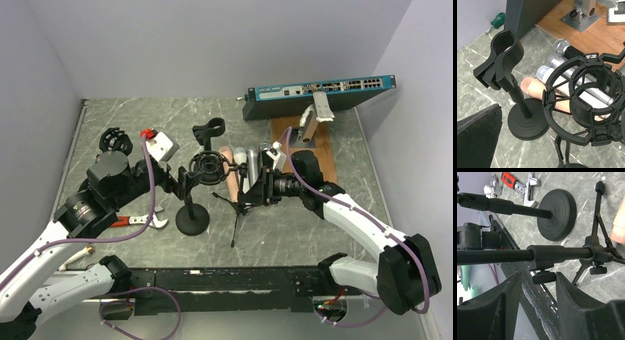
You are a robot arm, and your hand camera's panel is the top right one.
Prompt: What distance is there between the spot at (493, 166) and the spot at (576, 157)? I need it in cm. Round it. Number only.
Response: 19

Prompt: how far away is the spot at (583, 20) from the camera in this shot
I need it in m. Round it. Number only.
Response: 0.64

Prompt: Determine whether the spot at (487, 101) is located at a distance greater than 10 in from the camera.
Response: yes

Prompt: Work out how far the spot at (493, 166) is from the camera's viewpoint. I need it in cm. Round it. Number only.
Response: 47

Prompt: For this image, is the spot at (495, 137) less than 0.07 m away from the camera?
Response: no

